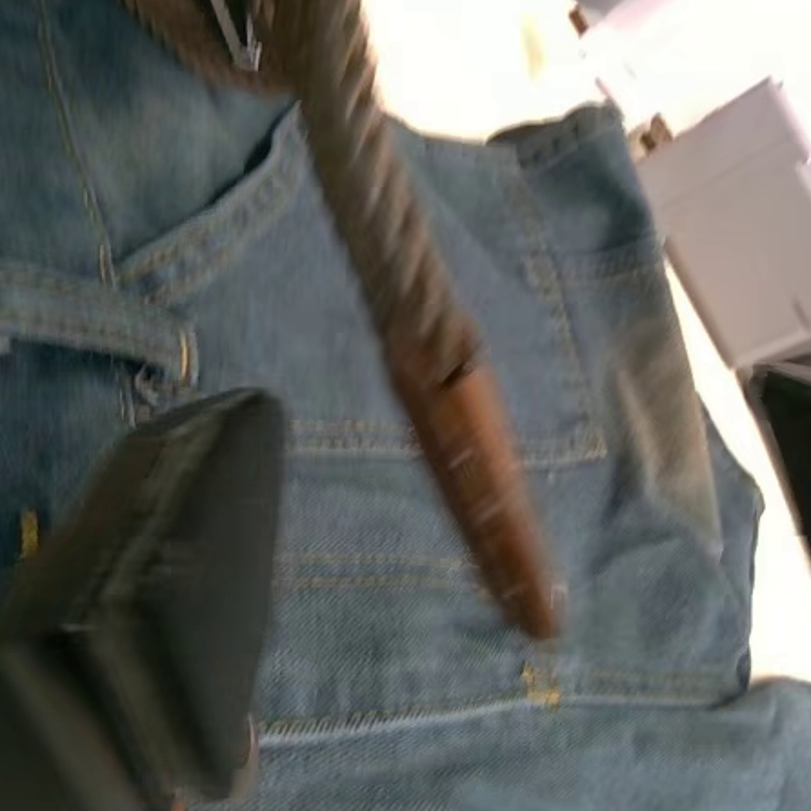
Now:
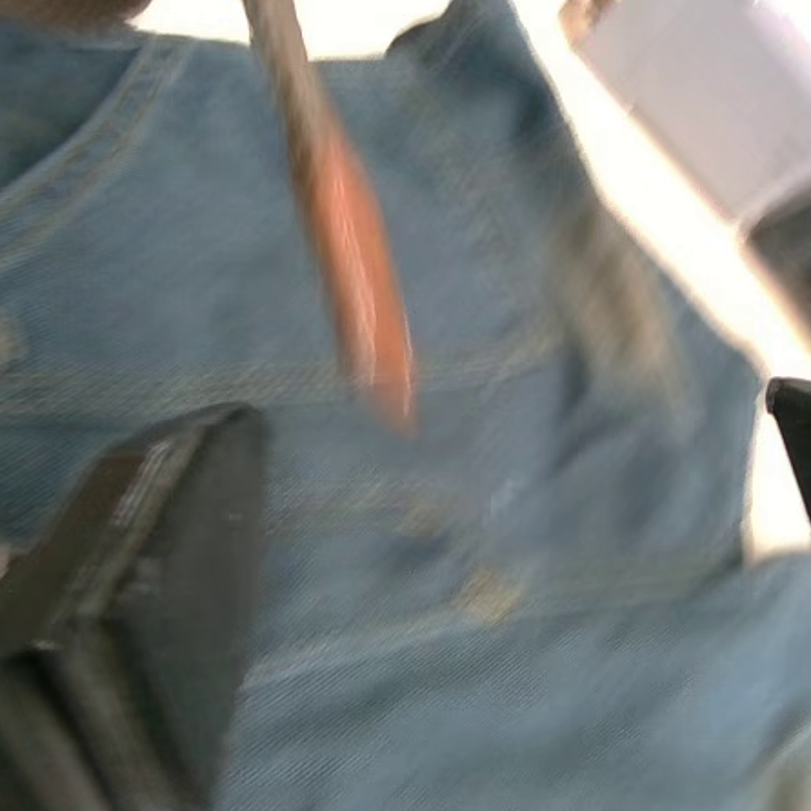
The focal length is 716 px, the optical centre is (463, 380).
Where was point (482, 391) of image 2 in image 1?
[546, 481]
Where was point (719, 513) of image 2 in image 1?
[729, 640]
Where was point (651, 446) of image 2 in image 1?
[678, 563]
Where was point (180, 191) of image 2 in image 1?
[326, 238]
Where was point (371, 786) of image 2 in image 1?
out of view
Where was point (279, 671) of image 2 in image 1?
[371, 725]
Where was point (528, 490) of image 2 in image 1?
[577, 584]
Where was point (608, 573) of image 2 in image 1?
[639, 680]
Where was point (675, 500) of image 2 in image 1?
[696, 620]
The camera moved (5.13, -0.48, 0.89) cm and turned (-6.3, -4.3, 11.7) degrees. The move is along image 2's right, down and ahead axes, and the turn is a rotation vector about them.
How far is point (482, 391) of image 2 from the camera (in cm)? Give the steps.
In image 1: (546, 481)
Lens distortion: small
Without the rotation = (546, 481) rotated by (6.3, 4.3, -11.7) degrees = (611, 378)
Parallax in x = 611 − 482 = 129 px
Pixels from centre = 611 − 463 = 148 px
Depth = (focal length × move right − pixels from centre × move ahead) ÷ parallax = (716 × 5.13 − 148 × 0.89) ÷ 129 = (3673.08 − 131.72) ÷ 129 = 3541.36 ÷ 129 = 27.5 cm
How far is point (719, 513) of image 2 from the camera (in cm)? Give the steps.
In image 1: (729, 640)
Lens distortion: small
Without the rotation = (729, 640) rotated by (6.3, 4.3, -11.7) degrees = (823, 497)
Parallax in x = 823 − 719 = 104 px
Pixels from centre = 823 − 463 = 360 px
Depth = (focal length × move right − pixels from centre × move ahead) ÷ parallax = (716 × 5.13 − 360 × 0.89) ÷ 104 = (3673.08 − 320.4) ÷ 104 = 3352.68 ÷ 104 = 32.2 cm
